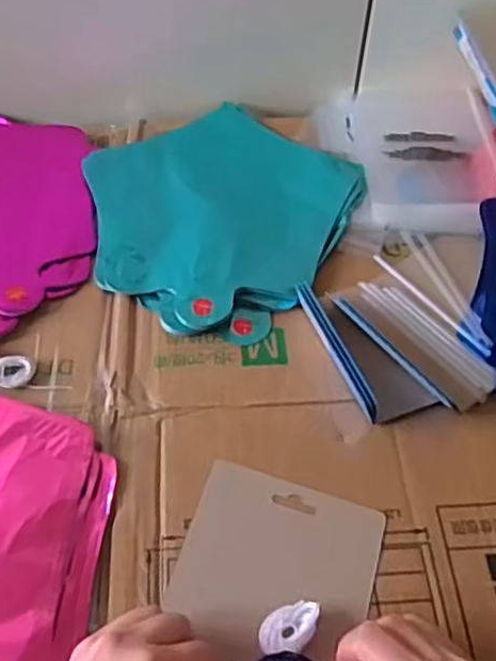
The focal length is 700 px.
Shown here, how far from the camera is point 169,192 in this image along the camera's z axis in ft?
1.992

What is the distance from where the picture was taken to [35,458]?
18.09 inches

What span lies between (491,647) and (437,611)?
3.3cm

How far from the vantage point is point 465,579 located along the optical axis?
1.436 feet

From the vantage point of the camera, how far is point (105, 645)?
0.354m

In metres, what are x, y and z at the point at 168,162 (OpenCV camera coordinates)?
(-0.075, -0.158, 0.637)

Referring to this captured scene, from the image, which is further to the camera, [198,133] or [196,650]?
[198,133]

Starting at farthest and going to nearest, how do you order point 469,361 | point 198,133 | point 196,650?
point 198,133
point 469,361
point 196,650

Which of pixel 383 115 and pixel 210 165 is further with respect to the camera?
pixel 383 115

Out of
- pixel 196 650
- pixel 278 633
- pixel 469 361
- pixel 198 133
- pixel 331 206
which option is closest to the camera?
pixel 196 650

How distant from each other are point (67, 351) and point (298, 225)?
216 mm

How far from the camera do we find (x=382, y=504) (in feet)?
1.513

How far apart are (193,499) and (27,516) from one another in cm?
10.3

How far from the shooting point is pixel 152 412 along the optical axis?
49.0 centimetres

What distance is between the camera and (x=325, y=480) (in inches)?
18.39

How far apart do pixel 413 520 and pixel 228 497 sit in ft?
0.383

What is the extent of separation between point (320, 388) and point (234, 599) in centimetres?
15.1

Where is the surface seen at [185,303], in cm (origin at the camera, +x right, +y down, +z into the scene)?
(-4.9, -2.2, 53.2)

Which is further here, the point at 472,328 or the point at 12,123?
the point at 12,123

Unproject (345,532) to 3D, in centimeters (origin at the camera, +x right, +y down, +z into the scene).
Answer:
(6.0, 12.4, 45.0)

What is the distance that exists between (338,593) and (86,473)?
17.1cm

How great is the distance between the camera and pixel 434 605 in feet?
1.409

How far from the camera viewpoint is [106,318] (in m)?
0.538
